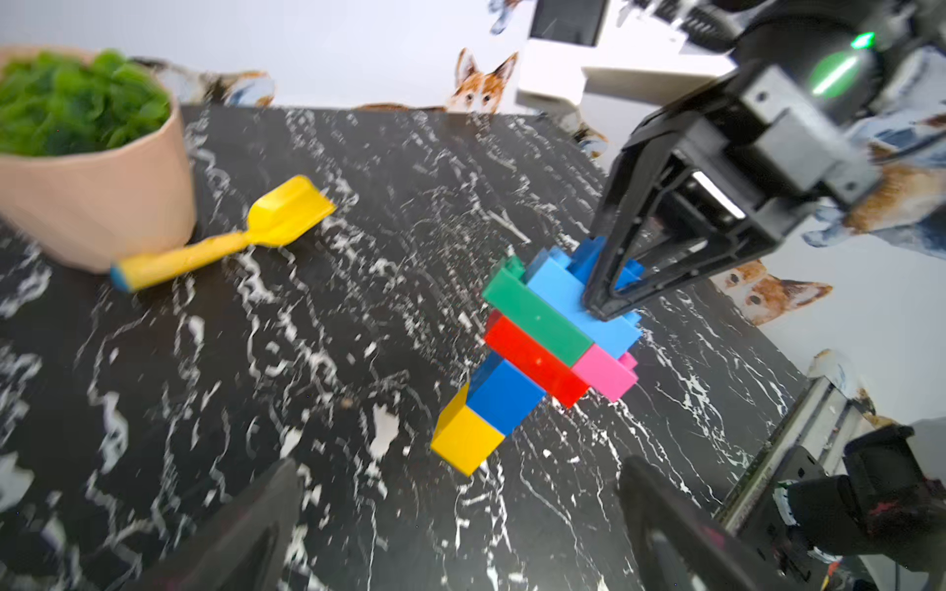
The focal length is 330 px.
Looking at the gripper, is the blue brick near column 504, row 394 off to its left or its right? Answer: Right.
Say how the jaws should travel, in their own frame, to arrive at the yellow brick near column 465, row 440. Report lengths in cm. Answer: It's 0.2 centimetres right, 9.3 centimetres down and 8.8 centimetres forward in the gripper's frame.
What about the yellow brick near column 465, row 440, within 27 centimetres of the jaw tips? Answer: Yes
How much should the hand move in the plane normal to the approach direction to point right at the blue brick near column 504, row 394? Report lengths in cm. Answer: The in-plane displacement from the gripper axis to the blue brick near column 504, row 394 amounts to 2.5 centimetres right and 5.4 centimetres down.
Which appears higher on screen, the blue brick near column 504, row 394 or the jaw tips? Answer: In the picture, the blue brick near column 504, row 394 appears higher than the jaw tips.
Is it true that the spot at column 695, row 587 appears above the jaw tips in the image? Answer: No.
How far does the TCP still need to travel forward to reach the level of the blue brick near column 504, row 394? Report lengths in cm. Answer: 8.8 centimetres from the fingertips.
